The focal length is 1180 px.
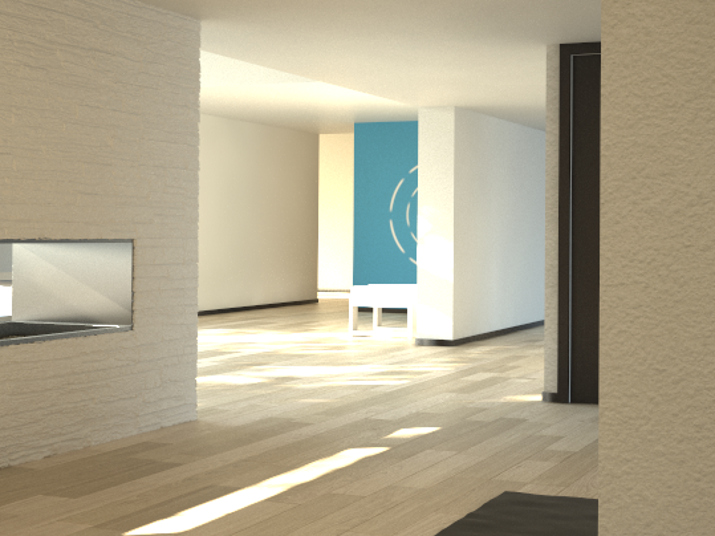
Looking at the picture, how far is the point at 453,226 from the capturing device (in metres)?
9.50

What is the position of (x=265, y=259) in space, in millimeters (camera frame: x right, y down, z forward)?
(-1086, -108, 14224)

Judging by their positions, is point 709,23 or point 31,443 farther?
point 31,443

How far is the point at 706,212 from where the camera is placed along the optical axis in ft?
4.10

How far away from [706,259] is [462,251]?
8450 mm

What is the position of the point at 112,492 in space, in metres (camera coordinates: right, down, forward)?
(-0.85, 0.78, 4.24)

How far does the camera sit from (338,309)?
14.1 meters

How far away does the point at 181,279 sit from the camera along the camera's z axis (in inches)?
225

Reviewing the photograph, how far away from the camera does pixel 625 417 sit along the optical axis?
4.25ft

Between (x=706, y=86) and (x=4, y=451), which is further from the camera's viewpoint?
(x=4, y=451)

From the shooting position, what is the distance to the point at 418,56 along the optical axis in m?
6.84

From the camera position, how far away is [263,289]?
14181mm

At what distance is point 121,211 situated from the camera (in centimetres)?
528

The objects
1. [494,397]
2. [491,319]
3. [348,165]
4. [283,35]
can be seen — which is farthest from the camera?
[348,165]

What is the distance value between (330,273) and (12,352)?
44.3 ft

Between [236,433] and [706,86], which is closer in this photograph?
[706,86]

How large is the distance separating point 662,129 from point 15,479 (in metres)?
3.70

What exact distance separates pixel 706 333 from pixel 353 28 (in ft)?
16.0

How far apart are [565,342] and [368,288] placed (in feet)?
13.9

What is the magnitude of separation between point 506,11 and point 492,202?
502 centimetres

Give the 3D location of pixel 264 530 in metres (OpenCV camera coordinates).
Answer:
(-0.28, 0.80, 3.69)

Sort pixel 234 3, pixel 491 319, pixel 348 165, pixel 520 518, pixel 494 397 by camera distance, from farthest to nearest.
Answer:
pixel 348 165
pixel 491 319
pixel 494 397
pixel 234 3
pixel 520 518

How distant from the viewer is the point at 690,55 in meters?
1.25
